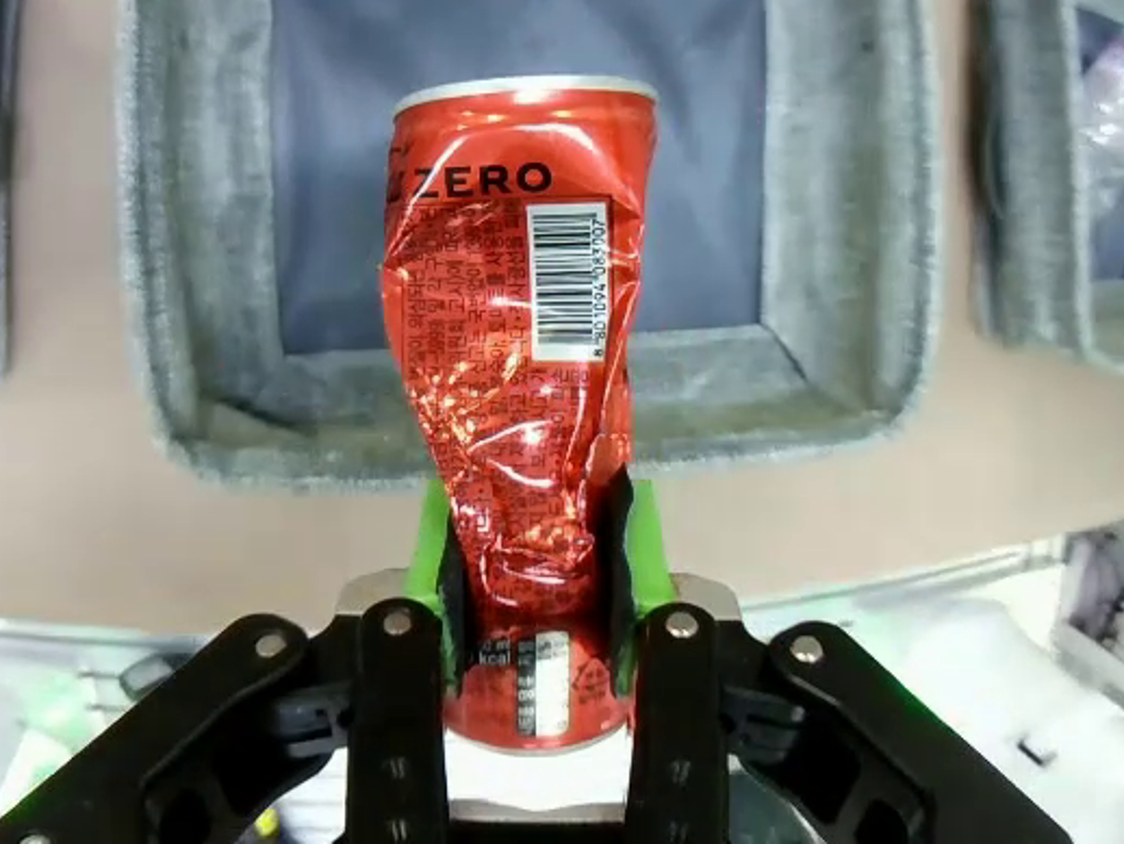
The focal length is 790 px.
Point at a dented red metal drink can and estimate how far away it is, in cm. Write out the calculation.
Pixel: (521, 302)
Edge pixels: (414, 408), (631, 416)
Span in the image = sqrt((631 - 414)^2 + (416 - 408)^2) = 217 px
Actual span ≈ 3.8 cm
Depth = focal length * actual span / span in the image = 790 * 3.8 / 217 = 13.8 cm
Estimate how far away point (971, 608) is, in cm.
53.7
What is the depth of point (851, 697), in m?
0.089
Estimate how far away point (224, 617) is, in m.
0.333
